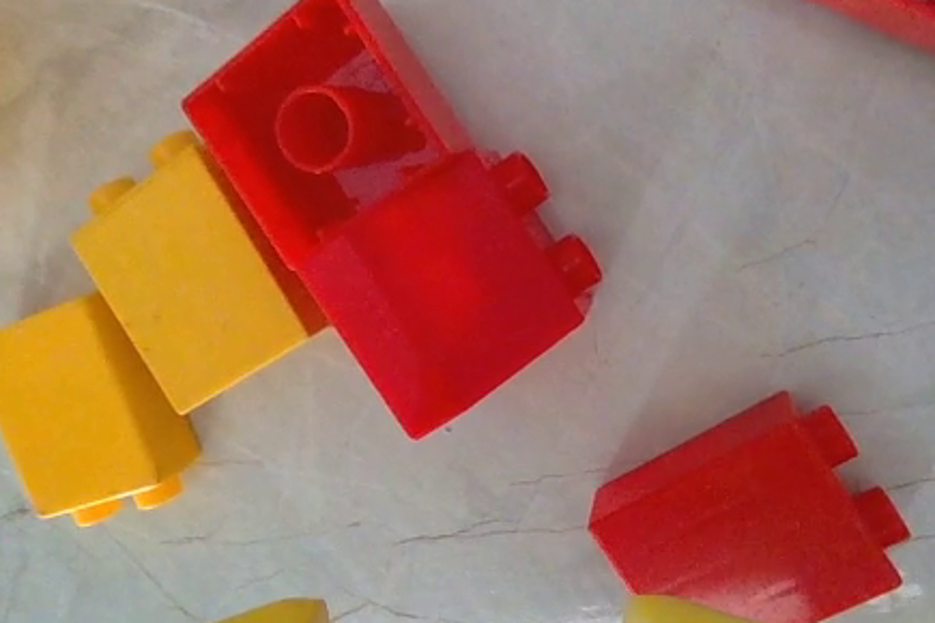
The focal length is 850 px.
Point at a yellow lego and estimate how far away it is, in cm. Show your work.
Position in the image: (91, 428)
Edges: (42, 312), (124, 494)
Apparent size = √((124 − 42)² + (494 − 312)²) = 200 px
Real size ≈ 3.8 cm
Depth = focal length × real size / apparent size = 850 × 3.8 / 200 = 16.1 cm
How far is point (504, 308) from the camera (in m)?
0.128
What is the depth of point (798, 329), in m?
0.139
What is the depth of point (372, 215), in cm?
12.4
